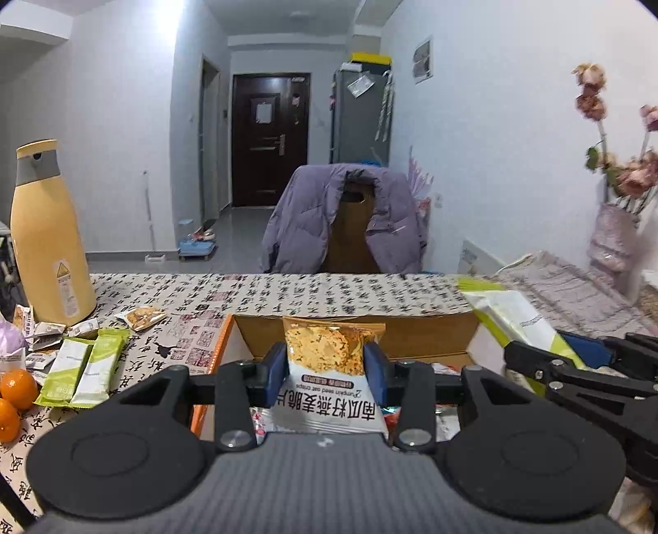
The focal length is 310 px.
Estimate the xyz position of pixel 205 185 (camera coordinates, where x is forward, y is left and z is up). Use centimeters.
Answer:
(342.6, 147.2, 108.2)

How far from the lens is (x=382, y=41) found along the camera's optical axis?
2.696 meters

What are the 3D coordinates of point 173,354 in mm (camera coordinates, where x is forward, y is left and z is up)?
(365, 203, -107)

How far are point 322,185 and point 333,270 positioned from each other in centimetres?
33.2

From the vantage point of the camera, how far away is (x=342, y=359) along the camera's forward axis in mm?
143

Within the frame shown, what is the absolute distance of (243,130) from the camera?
4.073 meters

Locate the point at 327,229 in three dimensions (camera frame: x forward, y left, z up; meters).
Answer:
(1.112, -0.006, 0.164)

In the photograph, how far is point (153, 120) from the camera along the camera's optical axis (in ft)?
6.692

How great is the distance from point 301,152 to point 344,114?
178.4 cm

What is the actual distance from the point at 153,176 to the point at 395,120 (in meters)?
2.232

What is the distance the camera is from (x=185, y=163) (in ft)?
8.522

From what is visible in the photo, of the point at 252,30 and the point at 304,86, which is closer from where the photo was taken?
the point at 252,30

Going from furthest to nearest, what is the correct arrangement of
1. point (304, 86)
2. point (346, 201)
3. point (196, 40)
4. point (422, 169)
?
point (304, 86) → point (196, 40) → point (422, 169) → point (346, 201)

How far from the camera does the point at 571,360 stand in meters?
0.120

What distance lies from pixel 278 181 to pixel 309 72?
5.717 feet

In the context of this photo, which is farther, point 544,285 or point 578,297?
point 544,285

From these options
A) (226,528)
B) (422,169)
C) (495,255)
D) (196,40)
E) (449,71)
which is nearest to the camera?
(226,528)

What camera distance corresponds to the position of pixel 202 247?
2558mm

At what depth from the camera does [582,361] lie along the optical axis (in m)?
0.139

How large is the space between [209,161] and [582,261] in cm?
380.0

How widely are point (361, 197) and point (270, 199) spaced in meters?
3.631

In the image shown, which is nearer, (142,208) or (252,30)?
(142,208)

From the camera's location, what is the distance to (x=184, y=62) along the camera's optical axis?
2092mm
